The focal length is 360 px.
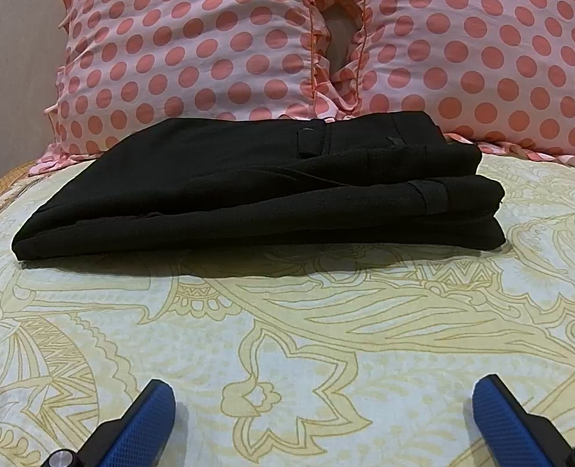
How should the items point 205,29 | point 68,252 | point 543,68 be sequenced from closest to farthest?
1. point 68,252
2. point 543,68
3. point 205,29

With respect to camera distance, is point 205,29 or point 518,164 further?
point 205,29

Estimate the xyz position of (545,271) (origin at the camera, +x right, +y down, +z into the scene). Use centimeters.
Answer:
(13.7, 1.6, 15.7)

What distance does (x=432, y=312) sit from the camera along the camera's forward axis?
140mm

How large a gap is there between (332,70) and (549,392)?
0.496 meters

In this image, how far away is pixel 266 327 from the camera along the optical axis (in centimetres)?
14.1

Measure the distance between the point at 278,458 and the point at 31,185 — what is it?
1.631 ft

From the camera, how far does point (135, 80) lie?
1.381 ft

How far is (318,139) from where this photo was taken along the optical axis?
10.78 inches

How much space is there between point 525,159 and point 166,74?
1.464 ft

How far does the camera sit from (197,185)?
182 millimetres

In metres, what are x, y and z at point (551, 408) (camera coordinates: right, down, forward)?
(0.090, 0.058, 0.088)

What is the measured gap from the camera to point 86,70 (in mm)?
428

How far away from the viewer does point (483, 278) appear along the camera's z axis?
0.515 ft

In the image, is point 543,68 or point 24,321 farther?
point 543,68

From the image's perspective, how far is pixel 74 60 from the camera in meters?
0.436

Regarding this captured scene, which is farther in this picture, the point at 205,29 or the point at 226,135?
the point at 205,29

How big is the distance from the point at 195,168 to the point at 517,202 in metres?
0.243

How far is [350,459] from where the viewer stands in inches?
3.46

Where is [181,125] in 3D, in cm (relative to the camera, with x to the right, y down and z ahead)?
(-11.2, -11.5, 35.7)

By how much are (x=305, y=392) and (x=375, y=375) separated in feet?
0.082

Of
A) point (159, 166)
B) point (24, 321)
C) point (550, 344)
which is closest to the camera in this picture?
point (550, 344)

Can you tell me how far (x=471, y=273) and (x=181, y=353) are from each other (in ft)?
0.460
